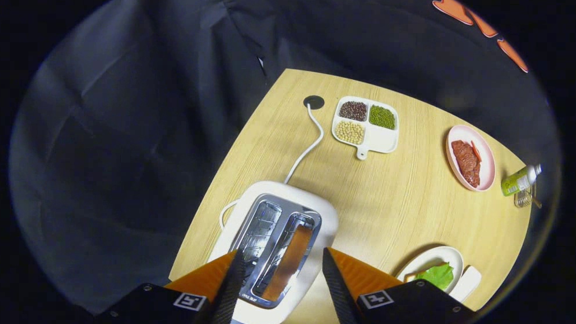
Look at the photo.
**Checking: how far is the white toaster near x=322, y=219 from the brown bread slice near x=290, y=260?
A) 0.62 meters
B) 0.06 meters
C) 0.29 meters
D) 0.14 meters**
B) 0.06 meters

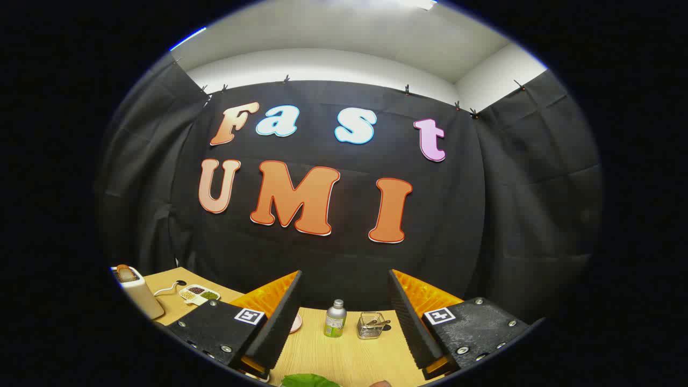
**Checking: how far is the spot at x=417, y=213 from the spot at x=382, y=219?
A) 0.15 meters
B) 0.07 meters
C) 0.33 meters
D) 0.69 meters**
A) 0.15 meters

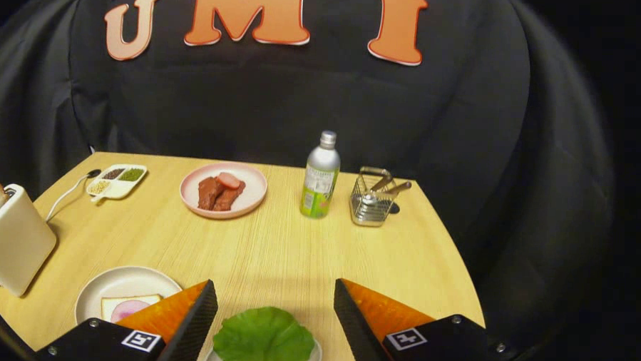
**Checking: how far is the spot at x=208, y=221 from the plate near x=100, y=284?
A) 0.07 meters
B) 0.25 meters
C) 0.03 meters
D) 0.13 meters**
B) 0.25 meters

